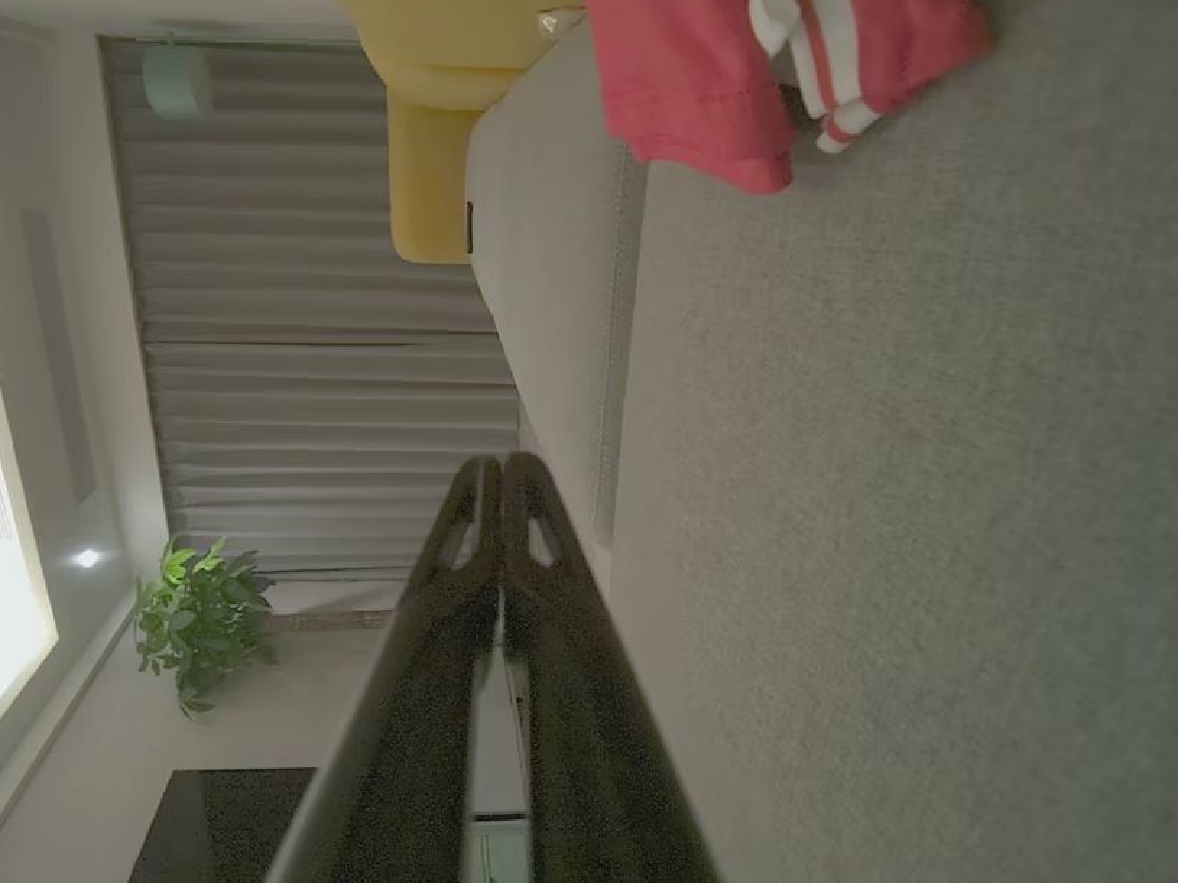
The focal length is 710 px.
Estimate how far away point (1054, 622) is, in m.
0.13
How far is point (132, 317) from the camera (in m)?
3.76
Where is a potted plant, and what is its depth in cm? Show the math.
Position in the image: (200, 625)
Edge pixels: (202, 551), (206, 712)
Size in pixels = √((206 − 202)² + (712 − 551)²) = 161 px
True size ≈ 77.3 cm
Depth = focal length × true size ÷ size in pixels = 710 × 77.3 ÷ 161 = 340.9 cm
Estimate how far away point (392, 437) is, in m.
4.16
